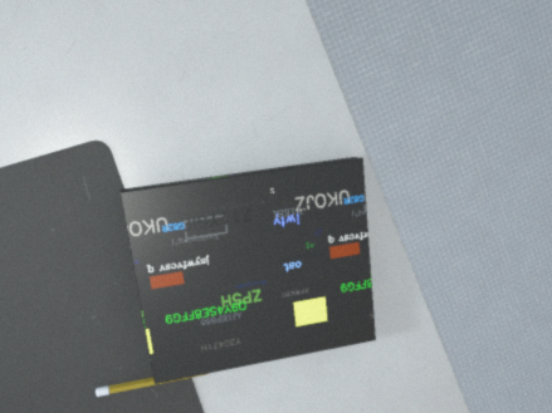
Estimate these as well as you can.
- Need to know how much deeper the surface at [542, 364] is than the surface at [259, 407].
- My estimate is 1022 mm.
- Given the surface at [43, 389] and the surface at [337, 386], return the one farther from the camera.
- I'd go with the surface at [337, 386].
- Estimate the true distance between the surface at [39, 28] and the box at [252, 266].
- The distance is about 232 mm.
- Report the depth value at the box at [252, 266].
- Roughly 394 mm.
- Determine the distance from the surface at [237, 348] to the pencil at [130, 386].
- About 94 mm.
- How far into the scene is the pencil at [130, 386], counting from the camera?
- Roughly 400 mm from the viewpoint.
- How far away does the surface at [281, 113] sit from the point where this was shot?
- Its depth is about 406 mm.
